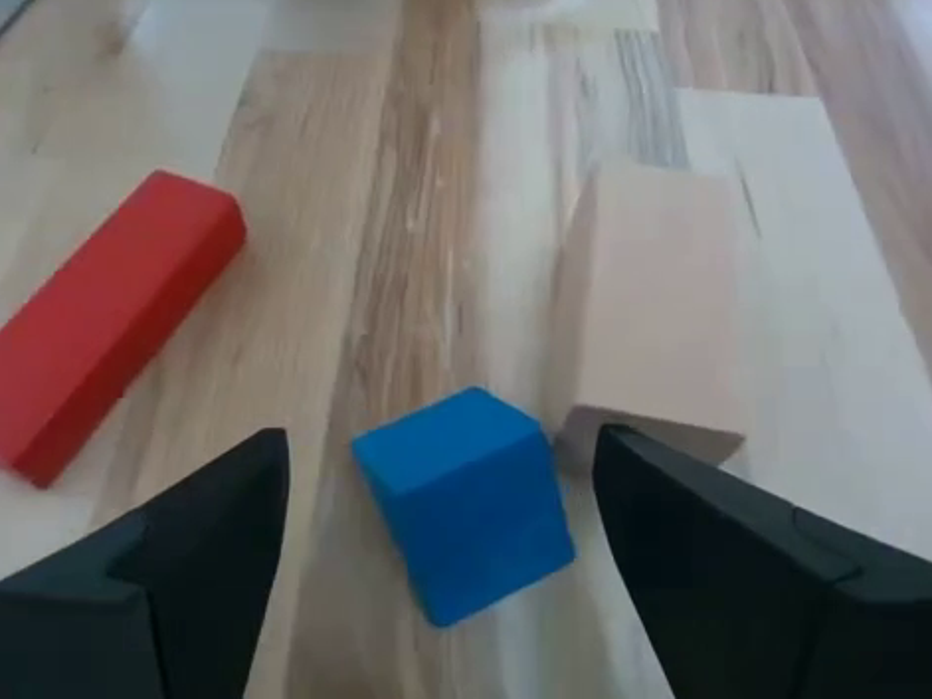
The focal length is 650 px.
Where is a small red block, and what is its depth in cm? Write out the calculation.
Location: (22, 404)
Edge pixels: (48, 281), (141, 367)
Size in the image = √((141 − 48)² + (367 − 281)²) = 127 px
Actual size ≈ 2.5 cm
Distance from the camera = focal length × actual size / size in the image = 650 × 2.5 / 127 = 12.8 cm
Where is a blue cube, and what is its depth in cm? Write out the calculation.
Location: (452, 462)
Edge pixels: (431, 404), (514, 591)
Size in the image = √((514 − 431)² + (591 − 404)²) = 205 px
Actual size ≈ 3.4 cm
Distance from the camera = focal length × actual size / size in the image = 650 × 3.4 / 205 = 10.8 cm
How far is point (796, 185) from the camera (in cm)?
16.3
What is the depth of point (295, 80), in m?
0.19
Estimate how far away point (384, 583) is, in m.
0.11
